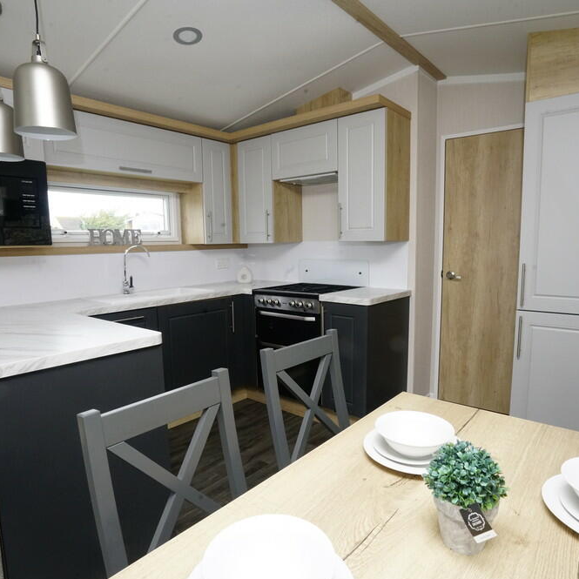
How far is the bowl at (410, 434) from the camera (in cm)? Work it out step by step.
Edge pixels: (374, 431), (455, 431)
Actual size ≈ 18.3 cm
Size in the image = 455 − 374 = 81 px
Focal length ≈ 400 px
Depth = focal length × actual size / size in the image = 400 × 18.3 / 81 = 90.4 cm
